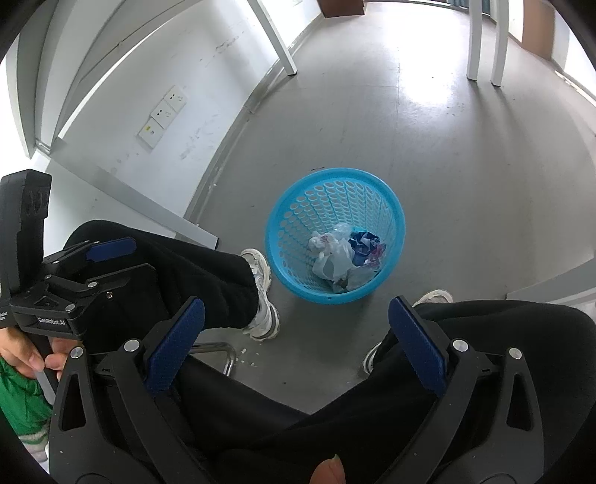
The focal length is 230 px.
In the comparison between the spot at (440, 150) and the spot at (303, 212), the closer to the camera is the spot at (303, 212).
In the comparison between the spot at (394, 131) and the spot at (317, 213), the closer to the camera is the spot at (317, 213).
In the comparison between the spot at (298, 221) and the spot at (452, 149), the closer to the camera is the spot at (298, 221).
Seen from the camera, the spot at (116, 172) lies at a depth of 54.1 cm.
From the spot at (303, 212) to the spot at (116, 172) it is 60.6 cm.
